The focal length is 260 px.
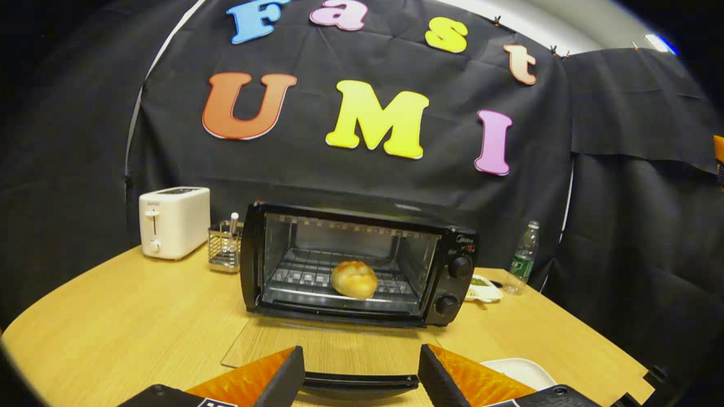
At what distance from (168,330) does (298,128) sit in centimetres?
70.2

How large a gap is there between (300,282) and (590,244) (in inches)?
41.85

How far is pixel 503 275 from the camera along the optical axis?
64.3cm

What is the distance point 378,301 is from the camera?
0.347m

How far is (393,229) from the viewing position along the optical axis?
1.079ft

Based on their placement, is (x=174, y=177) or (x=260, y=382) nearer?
(x=260, y=382)

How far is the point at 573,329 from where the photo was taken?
13.45 inches

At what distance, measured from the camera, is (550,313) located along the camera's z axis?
0.416 meters

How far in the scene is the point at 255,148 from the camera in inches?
29.26

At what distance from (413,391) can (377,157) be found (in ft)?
2.359

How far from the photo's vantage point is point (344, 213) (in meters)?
0.322

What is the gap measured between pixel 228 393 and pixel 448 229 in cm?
31.9

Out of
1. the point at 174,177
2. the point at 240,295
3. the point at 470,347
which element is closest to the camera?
the point at 470,347

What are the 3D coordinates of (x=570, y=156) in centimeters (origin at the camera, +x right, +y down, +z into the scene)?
(89.3, -28.1, 84.3)

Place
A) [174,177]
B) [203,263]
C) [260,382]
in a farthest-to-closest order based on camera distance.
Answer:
[174,177]
[203,263]
[260,382]

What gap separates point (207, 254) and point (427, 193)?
678 millimetres

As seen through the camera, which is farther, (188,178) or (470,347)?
(188,178)

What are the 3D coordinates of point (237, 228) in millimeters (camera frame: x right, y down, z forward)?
(-248, 49, 473)

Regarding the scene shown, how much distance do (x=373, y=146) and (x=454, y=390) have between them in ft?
2.608

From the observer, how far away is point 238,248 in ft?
1.571

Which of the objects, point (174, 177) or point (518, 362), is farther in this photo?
point (174, 177)

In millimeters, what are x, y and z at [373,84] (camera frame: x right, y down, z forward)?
(35, -465, 802)

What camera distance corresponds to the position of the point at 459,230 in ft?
1.088
